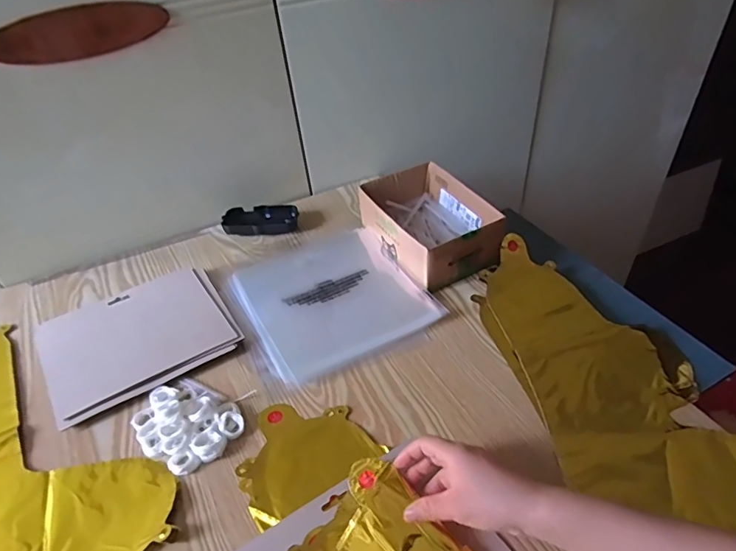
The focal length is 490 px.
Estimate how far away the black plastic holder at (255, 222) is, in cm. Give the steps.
Opposite edges: (221, 222), (298, 219)
Physical size ≈ 11.5 cm
Size in pixels = √((298 − 221)² + (222 − 219)²) = 77 px
Depth = focal length × physical size ÷ size in pixels = 490 × 11.5 ÷ 77 = 73.2 cm
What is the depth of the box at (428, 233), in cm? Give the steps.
Opposite edges: (375, 179), (477, 272)
Physical size ≈ 19.1 cm
Size in pixels = √((477 − 375)² + (272 − 179)²) = 138 px
Depth = focal length × physical size ÷ size in pixels = 490 × 19.1 ÷ 138 = 67.8 cm
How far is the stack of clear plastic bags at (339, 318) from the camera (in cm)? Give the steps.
Opposite edges: (269, 364), (428, 292)
Physical size ≈ 22.6 cm
Size in pixels = √((428 − 269)² + (364 − 292)²) = 175 px
Depth = focal length × physical size ÷ size in pixels = 490 × 22.6 ÷ 175 = 63.3 cm
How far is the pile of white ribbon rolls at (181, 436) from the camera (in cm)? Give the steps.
Opposite edges: (131, 423), (244, 423)
Physical size ≈ 11.4 cm
Size in pixels = 244 − 131 = 113 px
Depth = focal length × physical size ÷ size in pixels = 490 × 11.4 ÷ 113 = 49.4 cm
